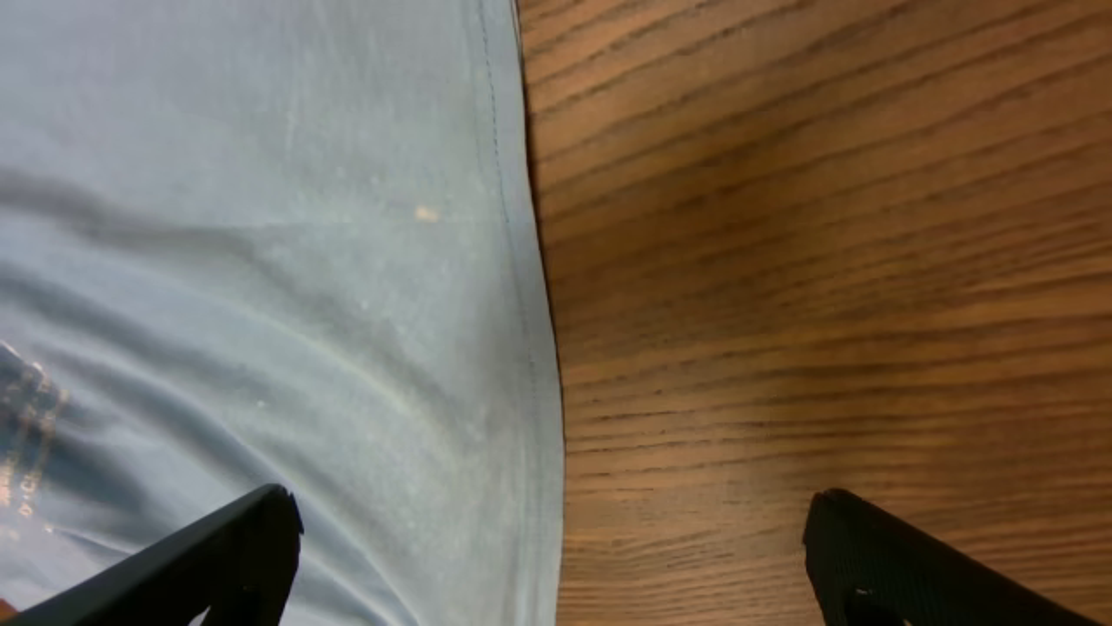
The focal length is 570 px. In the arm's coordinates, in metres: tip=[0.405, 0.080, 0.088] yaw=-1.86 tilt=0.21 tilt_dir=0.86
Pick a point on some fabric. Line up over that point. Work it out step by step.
Fabric: at (275, 327)
Going straight down, the gripper lands at: (608, 321)
Error right in the picture ≈ -0.125 m
Error up in the picture ≈ -0.013 m
Picture right, in the arm's axes = (cos(yaw), sin(yaw)) = (cos(-1.86), sin(-1.86)) = (-0.285, -0.958)
Picture up, in the arm's axes = (-sin(yaw), cos(yaw)) = (0.958, -0.285)
Move = error right · picture right + error up · picture up = -0.125 · (-0.285, -0.958) + (-0.013) · (0.958, -0.285) = (0.023, 0.123) m
Target = tip + move = (0.405, 0.080) + (0.023, 0.123) = (0.428, 0.203) m
Length of the move = √(0.023² + 0.123²) = 0.125 m
Lined up to begin with (within 0.02 m)? 0.125 ≥ 0.02, so no
